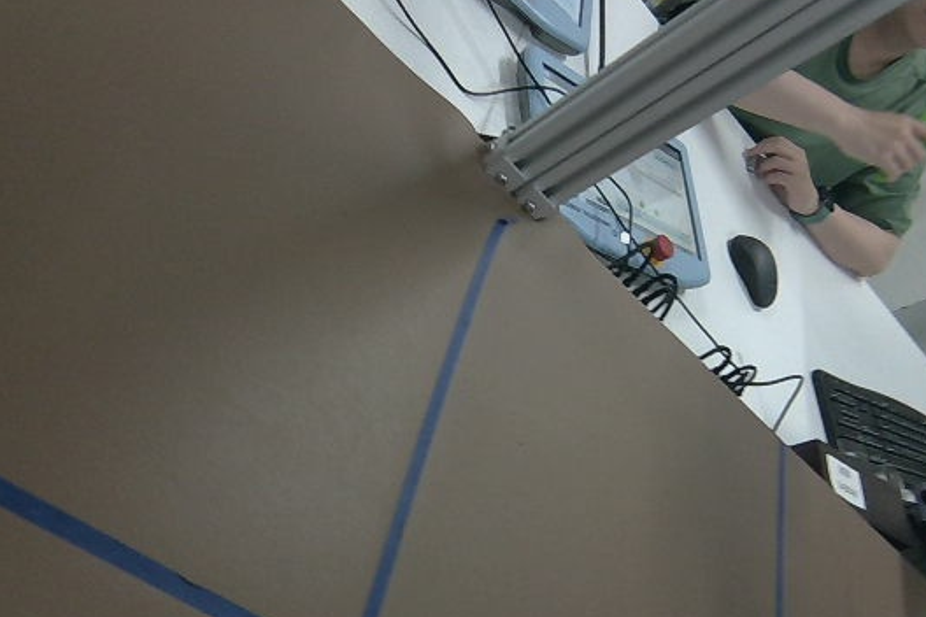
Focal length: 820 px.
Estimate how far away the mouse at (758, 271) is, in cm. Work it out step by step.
Physical size ≈ 9.0 cm
Endpoints: (741, 235), (773, 300)
Size in the image = √((773 − 741)² + (300 − 235)²) = 72 px
Depth = focal length × physical size / size in the image = 820 × 9.0 / 72 = 102.5 cm
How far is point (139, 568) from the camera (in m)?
0.359
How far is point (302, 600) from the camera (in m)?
0.401
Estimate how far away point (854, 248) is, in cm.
127.6
